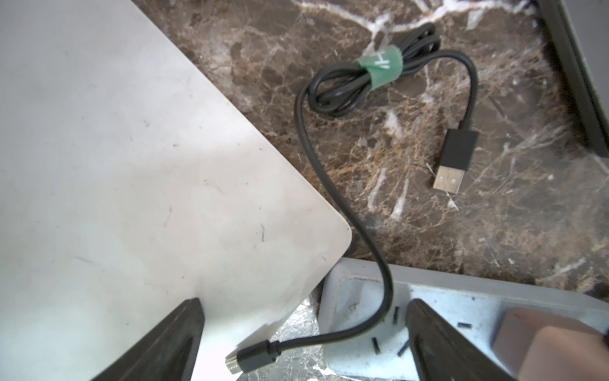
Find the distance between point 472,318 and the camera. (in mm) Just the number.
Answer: 102
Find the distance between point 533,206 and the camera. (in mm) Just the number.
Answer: 138
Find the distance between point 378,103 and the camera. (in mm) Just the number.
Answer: 118
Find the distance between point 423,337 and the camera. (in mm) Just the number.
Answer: 82
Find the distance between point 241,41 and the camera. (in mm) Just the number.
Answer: 105
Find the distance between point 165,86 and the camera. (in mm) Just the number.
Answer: 89
